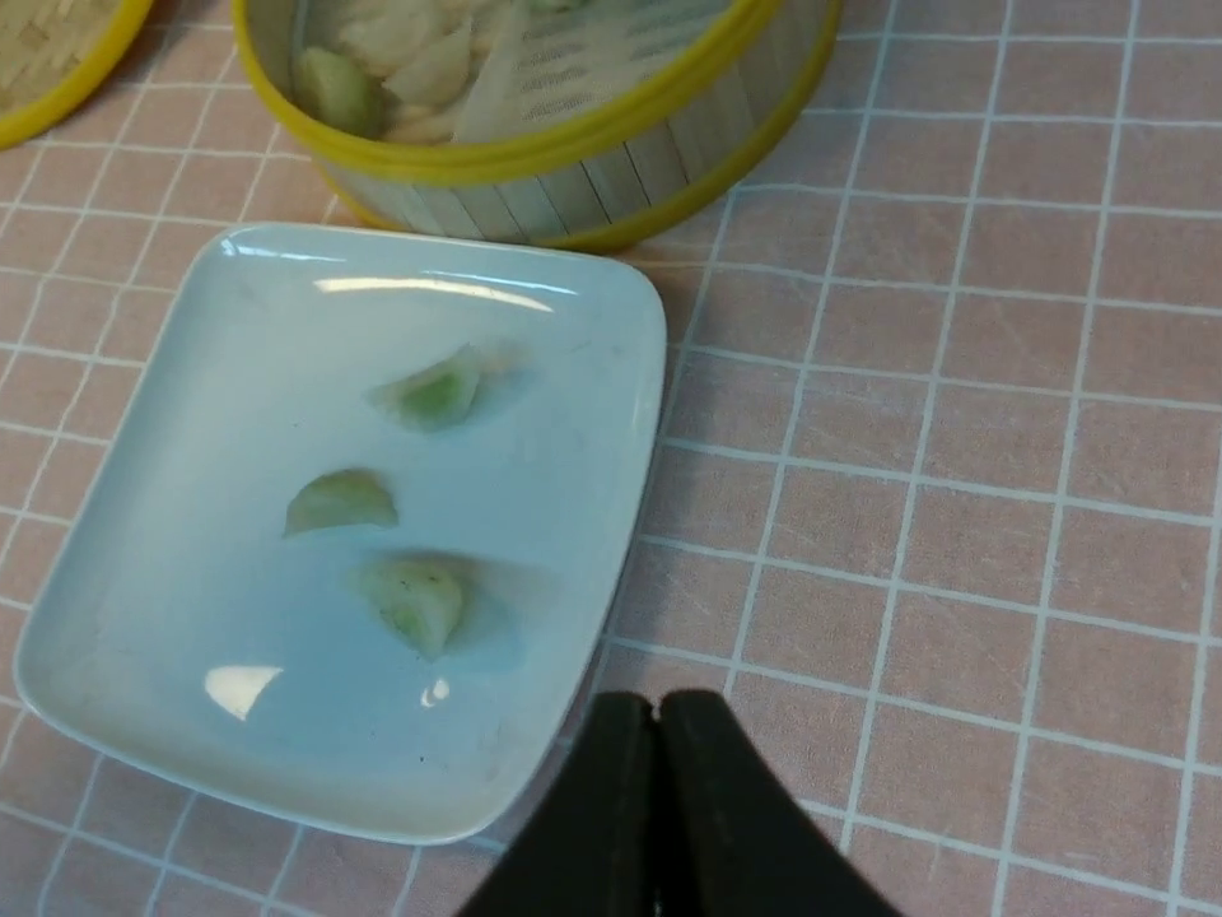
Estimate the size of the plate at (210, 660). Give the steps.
Physical size ≈ 23.6 cm
Edges: (249, 807), (451, 241)
Apparent size = sqrt((451 - 249)^2 + (807 - 241)^2) = 601 px
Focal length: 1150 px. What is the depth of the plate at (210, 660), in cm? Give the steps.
Depth = focal length * physical size / apparent size = 1150 * 23.6 / 601 = 45.2 cm
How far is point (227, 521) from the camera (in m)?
0.480
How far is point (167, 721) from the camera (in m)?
0.451
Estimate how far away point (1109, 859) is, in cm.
33.7
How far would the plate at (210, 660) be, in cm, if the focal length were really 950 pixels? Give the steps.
Depth = focal length * physical size / apparent size = 950 * 23.6 / 601 = 37.3 cm
